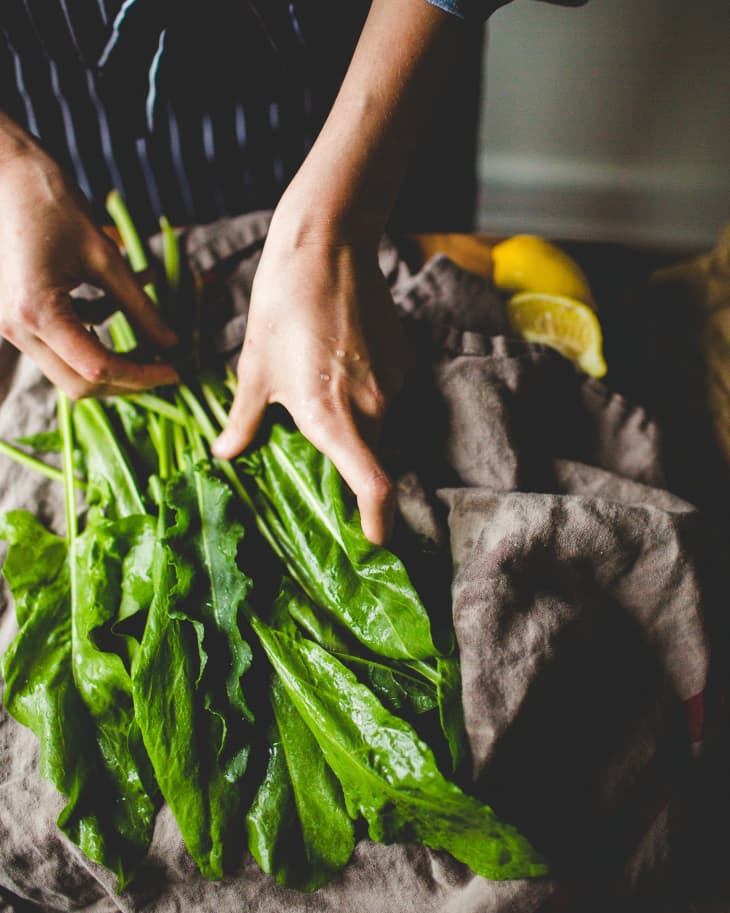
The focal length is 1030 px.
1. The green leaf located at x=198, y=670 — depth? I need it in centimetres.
53.9
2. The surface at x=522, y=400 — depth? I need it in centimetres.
62.4
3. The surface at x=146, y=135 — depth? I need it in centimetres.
76.8
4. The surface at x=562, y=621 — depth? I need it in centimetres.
52.9
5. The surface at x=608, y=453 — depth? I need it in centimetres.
65.1
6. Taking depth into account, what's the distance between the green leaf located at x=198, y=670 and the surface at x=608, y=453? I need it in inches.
11.4
